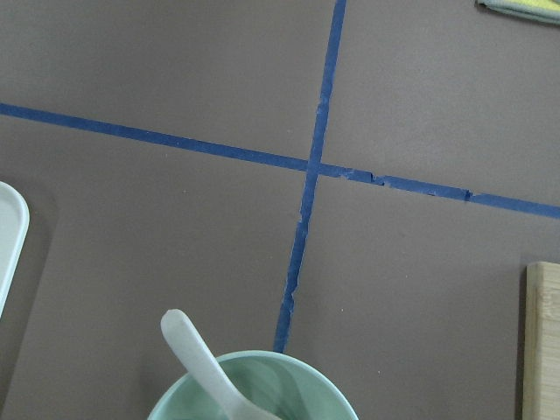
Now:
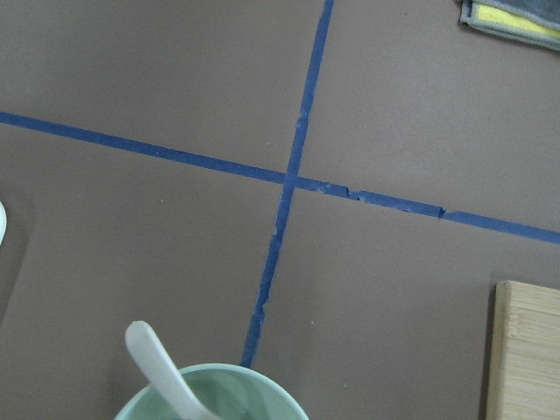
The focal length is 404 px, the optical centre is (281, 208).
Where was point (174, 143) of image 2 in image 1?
[194, 133]
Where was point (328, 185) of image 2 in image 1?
[352, 171]
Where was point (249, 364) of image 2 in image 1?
[282, 352]
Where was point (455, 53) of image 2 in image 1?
[474, 35]
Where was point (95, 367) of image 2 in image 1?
[124, 361]
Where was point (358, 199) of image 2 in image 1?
[383, 184]
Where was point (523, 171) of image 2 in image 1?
[548, 151]
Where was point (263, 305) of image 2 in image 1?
[292, 294]
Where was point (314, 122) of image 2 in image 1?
[335, 108]
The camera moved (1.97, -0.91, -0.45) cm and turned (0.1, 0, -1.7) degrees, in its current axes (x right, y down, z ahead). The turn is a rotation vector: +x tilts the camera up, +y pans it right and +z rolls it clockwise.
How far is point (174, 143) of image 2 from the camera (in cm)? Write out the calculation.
Same point in image 1: (194, 133)
Lens distortion: small
Without the rotation = (194, 133) rotated by (-0.1, 0, 1.7) degrees = (196, 131)
Parallax in x = 196 - 174 = 22 px
Pixels from centre = 196 - 281 = -85 px
Depth = (focal length * move right - pixels from centre * move ahead) / parallax = (404 * 1.97 - (-85) * (-0.45)) / 22 = (795.88 - 38.25) / 22 = 757.63 / 22 = 34.4 cm
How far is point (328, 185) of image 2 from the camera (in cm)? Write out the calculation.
Same point in image 1: (352, 171)
Lens distortion: small
Without the rotation = (352, 171) rotated by (-0.1, 0, 1.7) degrees = (353, 174)
Parallax in x = 353 - 328 = 25 px
Pixels from centre = 353 - 281 = 72 px
Depth = (focal length * move right - pixels from centre * move ahead) / parallax = (404 * 1.97 - 72 * (-0.45)) / 25 = (795.88 - (-32.4)) / 25 = 828.28 / 25 = 33.1 cm
